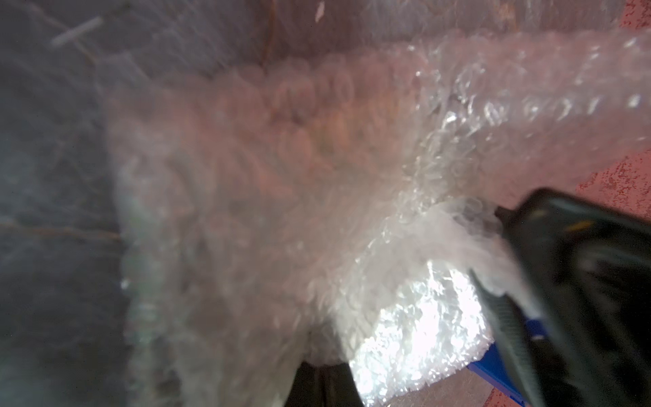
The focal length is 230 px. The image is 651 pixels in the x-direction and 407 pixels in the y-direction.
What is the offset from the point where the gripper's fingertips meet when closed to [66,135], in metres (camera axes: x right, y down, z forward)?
(-0.054, -0.063, -0.048)

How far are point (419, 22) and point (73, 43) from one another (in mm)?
106

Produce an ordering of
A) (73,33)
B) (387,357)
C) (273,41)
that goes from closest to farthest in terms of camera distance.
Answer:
1. (73,33)
2. (273,41)
3. (387,357)

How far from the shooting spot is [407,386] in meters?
0.127

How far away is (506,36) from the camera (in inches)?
4.79

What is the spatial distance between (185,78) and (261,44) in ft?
0.072

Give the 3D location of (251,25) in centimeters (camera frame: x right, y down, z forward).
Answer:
(-1.9, -4.4, 6.0)

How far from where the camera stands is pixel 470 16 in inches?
4.12

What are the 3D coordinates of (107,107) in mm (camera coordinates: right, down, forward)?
(-47, -19, 50)

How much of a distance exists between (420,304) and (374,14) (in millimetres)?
119

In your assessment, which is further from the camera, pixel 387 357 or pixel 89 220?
pixel 387 357

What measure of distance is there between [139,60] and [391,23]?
81 millimetres

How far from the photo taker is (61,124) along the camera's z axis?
47mm

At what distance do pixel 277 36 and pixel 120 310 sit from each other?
0.083 meters

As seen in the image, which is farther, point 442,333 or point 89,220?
point 442,333

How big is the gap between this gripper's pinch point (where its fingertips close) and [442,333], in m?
0.075

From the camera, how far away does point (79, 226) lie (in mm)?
52

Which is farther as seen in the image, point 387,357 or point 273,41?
point 387,357

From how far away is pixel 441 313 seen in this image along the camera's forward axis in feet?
0.398

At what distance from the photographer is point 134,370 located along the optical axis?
6.7cm

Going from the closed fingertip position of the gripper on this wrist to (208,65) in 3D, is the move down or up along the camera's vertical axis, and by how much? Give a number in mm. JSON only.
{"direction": "up", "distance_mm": 83}

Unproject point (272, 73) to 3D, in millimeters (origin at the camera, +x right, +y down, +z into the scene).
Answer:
(-15, -35, 66)

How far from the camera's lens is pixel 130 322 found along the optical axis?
0.063 m

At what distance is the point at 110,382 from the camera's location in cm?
6.5

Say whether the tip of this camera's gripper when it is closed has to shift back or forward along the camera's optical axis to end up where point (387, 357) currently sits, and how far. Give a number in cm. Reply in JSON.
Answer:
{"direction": "forward", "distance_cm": 2.1}

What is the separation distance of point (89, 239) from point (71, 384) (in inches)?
1.50

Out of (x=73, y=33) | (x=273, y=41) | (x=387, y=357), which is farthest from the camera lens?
(x=387, y=357)
